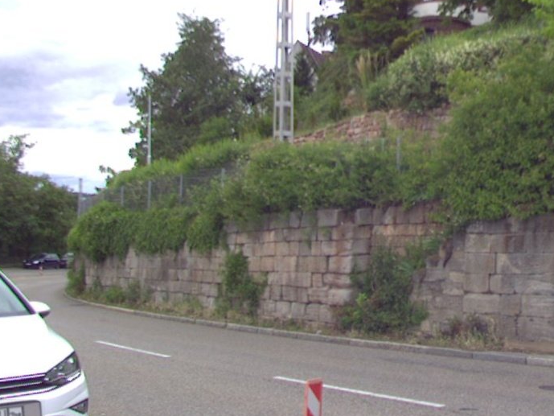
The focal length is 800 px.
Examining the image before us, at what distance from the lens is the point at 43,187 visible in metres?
83.4

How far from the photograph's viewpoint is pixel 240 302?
18.1 metres

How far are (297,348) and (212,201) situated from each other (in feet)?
19.6

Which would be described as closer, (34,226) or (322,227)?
(322,227)

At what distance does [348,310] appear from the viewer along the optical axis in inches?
574

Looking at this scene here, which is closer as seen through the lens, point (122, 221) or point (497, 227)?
point (497, 227)

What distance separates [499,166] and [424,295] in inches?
102

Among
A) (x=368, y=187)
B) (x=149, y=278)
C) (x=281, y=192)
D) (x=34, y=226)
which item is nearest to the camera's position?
(x=368, y=187)

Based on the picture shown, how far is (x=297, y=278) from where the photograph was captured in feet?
52.5

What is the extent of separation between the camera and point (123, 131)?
215 ft

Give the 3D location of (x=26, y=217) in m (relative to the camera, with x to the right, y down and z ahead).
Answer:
(-23.65, 0.97, 81.46)

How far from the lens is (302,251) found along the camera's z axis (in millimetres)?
15886

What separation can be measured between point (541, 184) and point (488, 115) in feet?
4.85

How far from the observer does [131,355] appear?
12863 millimetres

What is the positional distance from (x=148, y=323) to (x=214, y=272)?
7.34 feet

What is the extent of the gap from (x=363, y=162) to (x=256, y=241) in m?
3.72

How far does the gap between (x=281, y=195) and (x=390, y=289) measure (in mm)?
3792

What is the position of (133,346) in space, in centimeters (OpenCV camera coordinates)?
(-242, 233, 1422)

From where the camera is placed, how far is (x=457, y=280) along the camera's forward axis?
1243 cm

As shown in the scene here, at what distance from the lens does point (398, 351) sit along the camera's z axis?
12.6 metres

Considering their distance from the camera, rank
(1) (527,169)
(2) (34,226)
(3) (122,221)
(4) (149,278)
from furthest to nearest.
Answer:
(2) (34,226)
(3) (122,221)
(4) (149,278)
(1) (527,169)

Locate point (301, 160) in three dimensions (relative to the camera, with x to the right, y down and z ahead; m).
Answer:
(0.54, -0.96, 16.74)

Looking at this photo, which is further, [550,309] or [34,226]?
[34,226]
